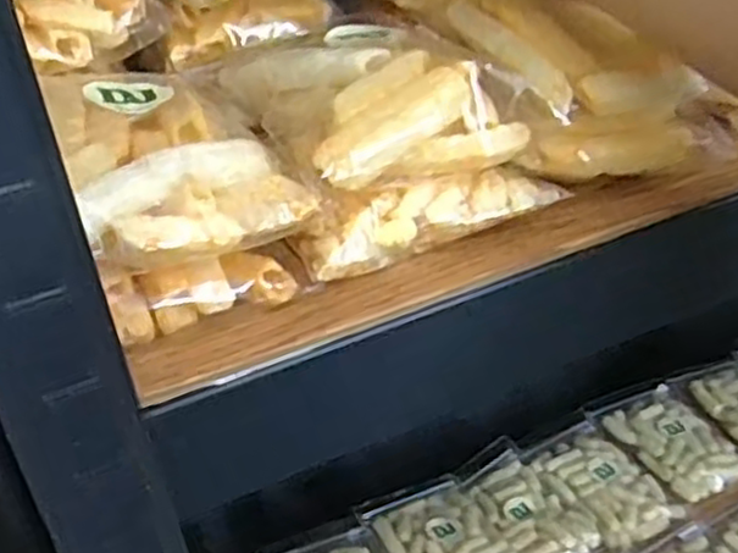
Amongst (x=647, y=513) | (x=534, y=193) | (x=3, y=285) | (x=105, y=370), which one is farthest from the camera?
(x=647, y=513)

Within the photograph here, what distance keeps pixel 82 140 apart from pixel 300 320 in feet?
0.279

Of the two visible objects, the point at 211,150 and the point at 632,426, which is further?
the point at 632,426

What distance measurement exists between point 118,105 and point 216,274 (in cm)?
6.4

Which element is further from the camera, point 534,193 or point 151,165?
point 534,193

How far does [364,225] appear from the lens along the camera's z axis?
0.264 m

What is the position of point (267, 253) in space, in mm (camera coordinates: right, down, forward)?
(-32, -7, 270)

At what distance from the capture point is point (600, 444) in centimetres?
81.5

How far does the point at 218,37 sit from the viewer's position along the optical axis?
358 millimetres

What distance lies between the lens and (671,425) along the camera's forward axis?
0.820m

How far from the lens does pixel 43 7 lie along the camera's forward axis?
337mm

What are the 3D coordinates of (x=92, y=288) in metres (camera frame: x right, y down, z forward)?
(-0.070, 0.003, 0.211)

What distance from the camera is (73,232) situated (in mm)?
201

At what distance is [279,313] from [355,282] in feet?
0.089

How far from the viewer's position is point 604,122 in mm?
292

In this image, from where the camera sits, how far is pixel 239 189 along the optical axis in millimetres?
247

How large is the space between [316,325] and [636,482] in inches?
23.48

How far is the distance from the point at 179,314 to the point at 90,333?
0.041 metres

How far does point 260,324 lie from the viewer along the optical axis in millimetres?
265

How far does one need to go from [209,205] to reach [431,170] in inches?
2.87

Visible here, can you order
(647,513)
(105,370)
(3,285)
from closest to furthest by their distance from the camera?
(3,285), (105,370), (647,513)

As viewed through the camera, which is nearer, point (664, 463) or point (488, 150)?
point (488, 150)

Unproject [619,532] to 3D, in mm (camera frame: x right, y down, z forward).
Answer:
(213, 219, 730)
